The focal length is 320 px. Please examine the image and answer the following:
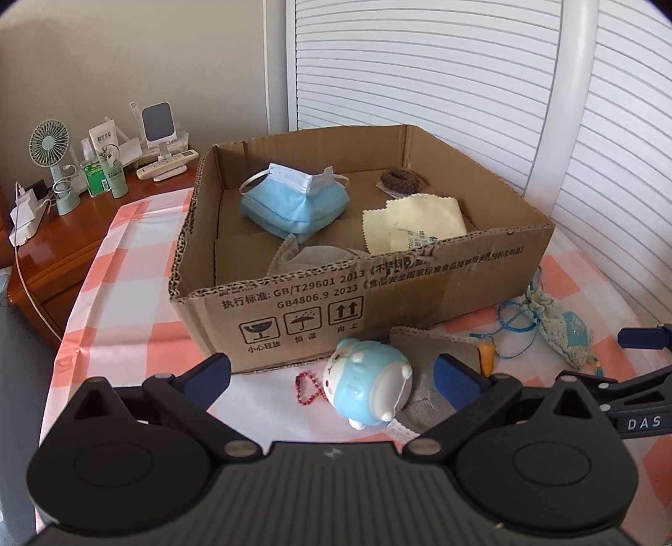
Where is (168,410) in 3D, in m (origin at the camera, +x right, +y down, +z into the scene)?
(-0.043, 0.034, 0.068)

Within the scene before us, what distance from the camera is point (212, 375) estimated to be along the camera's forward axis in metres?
0.11

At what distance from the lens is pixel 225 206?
0.31 metres

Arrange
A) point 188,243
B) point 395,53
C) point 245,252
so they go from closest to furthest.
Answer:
point 188,243, point 245,252, point 395,53

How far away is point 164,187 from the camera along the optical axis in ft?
1.67

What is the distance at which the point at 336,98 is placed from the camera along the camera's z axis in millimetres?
680

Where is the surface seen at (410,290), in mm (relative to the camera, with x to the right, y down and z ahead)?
(44, 5, 175)

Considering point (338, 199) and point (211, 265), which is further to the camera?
point (338, 199)

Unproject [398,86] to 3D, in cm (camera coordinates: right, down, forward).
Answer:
(13.0, -38.1, 52.2)

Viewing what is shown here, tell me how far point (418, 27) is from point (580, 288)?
500mm

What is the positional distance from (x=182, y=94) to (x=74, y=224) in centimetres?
46.6

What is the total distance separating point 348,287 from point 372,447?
0.343 ft

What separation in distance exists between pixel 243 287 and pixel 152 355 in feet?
0.39

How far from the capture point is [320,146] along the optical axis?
1.124ft

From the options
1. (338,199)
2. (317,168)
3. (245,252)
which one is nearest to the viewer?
(245,252)

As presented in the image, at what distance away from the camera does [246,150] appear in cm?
32.0

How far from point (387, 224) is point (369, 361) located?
15.4 centimetres

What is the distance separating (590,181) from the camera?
0.952 feet

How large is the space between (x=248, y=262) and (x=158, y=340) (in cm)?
9.4

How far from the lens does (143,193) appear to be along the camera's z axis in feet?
1.63

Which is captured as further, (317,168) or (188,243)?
(317,168)

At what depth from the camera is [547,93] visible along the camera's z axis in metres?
0.31
